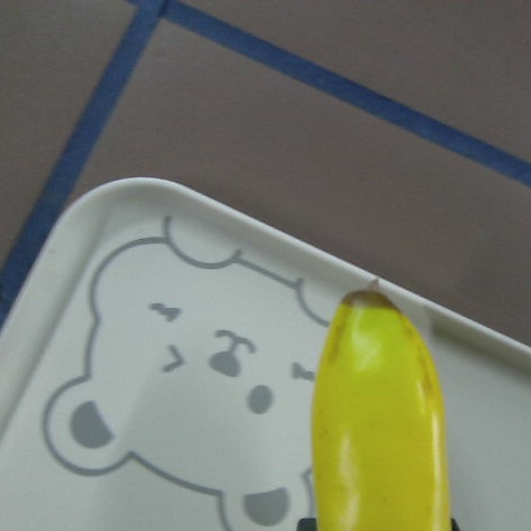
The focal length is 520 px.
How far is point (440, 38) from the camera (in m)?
0.21
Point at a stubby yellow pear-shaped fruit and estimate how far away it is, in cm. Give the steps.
Position in the image: (379, 454)
Endpoints: (313, 417), (443, 410)
Span in the image = √((443 − 313)² + (417 − 410)²) = 130 px
Real span ≈ 3.6 cm
Distance = focal length × real span ÷ span in the image = 520 × 3.6 ÷ 130 = 14.4 cm
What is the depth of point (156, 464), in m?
0.18
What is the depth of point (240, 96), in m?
0.20
